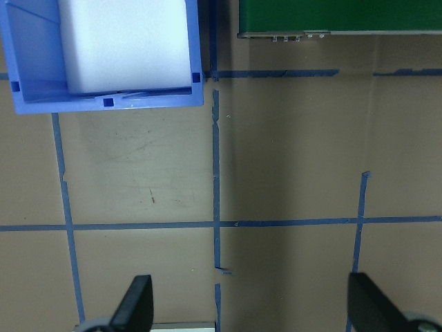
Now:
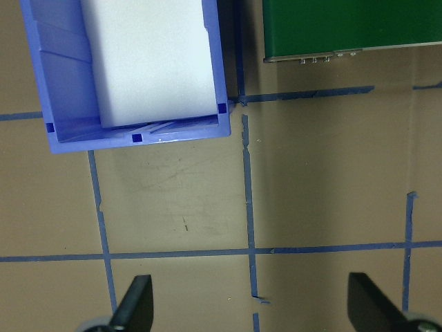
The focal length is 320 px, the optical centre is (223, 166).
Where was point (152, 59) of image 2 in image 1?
[124, 26]
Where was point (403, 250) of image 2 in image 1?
[355, 225]
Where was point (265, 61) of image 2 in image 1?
[239, 36]
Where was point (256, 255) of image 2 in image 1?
[221, 228]
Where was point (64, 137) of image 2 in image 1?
[30, 98]
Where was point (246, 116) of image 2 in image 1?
[217, 91]
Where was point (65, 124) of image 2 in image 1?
[32, 84]
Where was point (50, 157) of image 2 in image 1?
[10, 122]
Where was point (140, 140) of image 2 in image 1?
[112, 104]
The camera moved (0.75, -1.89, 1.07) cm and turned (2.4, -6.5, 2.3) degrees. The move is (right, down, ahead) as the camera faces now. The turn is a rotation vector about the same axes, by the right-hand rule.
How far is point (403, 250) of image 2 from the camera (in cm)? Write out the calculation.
Match in image 1: (355, 225)
Lens distortion: small
Without the rotation = (355, 225) rotated by (-2.4, 6.5, -2.3) degrees = (404, 236)
Parallax in y = 236 - 250 = -14 px
Pixels from centre = 236 - 166 = 70 px
Depth = (focal length × move down - pixels from centre × move ahead) / parallax = (320 × (-1.89) - 70 × 1.07) / (-14) = (-604.8 - 74.9) / (-14) = -679.7 / (-14) = 48.6 cm
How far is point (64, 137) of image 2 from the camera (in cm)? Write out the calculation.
Match in image 1: (30, 98)
Lens distortion: small
Without the rotation = (30, 98) rotated by (-2.4, 6.5, -2.3) degrees = (76, 122)
Parallax in y = 122 - 137 = -15 px
Pixels from centre = 122 - 166 = -44 px
Depth = (focal length × move down - pixels from centre × move ahead) / parallax = (320 × (-1.89) - (-44) × 1.07) / (-15) = (-604.8 - (-47.08)) / (-15) = -557.72 / (-15) = 37.2 cm
